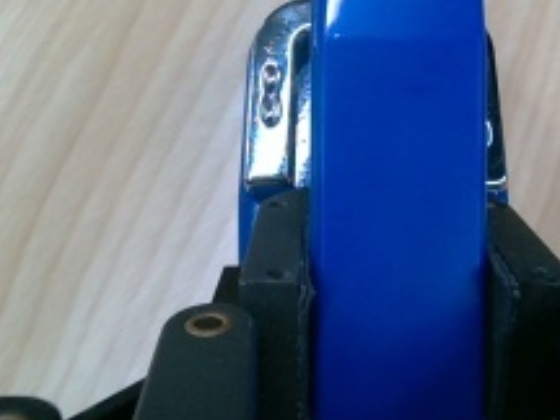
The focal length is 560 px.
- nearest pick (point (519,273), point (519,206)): Point (519,273)
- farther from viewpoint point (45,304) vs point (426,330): Point (45,304)
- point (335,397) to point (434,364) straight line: 1.4 cm
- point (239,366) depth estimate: 6.4 cm
